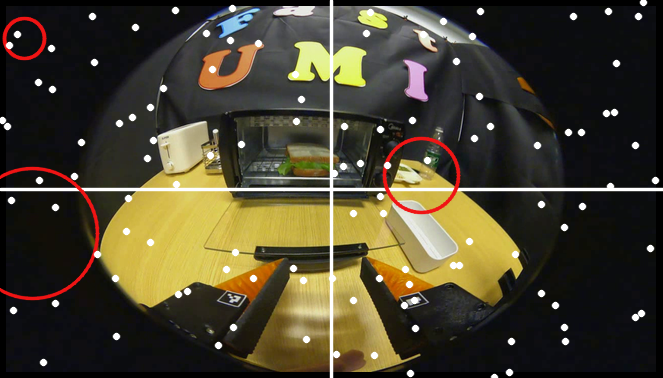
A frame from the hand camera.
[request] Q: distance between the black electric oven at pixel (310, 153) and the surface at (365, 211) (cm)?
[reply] 16.0
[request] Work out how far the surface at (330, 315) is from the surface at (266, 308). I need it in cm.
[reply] 9.1
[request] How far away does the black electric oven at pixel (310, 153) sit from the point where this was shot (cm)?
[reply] 29.4
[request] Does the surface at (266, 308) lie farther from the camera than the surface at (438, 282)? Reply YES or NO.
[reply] NO
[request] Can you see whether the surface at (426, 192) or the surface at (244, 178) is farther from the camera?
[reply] surface at (426, 192)
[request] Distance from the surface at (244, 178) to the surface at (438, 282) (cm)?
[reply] 38.5
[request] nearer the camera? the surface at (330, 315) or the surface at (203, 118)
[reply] surface at (330, 315)
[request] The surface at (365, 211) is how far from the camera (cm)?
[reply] 29.9
